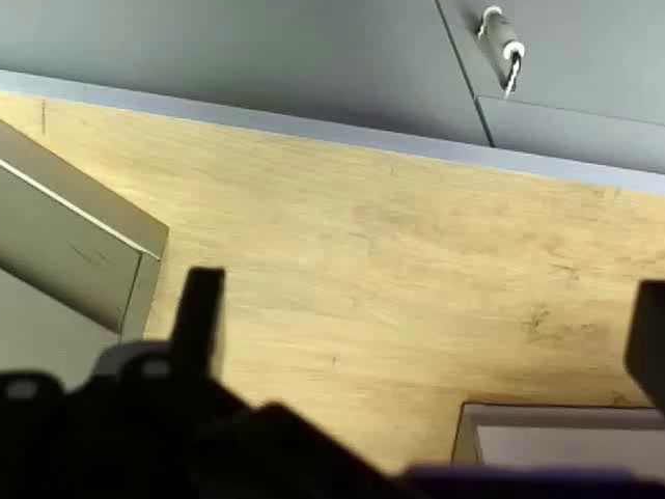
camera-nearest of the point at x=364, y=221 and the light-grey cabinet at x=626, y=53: the point at x=364, y=221
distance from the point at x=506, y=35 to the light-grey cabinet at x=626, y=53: 16.5 cm
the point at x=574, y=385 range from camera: 64.6 cm
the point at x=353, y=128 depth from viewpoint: 52.9 cm
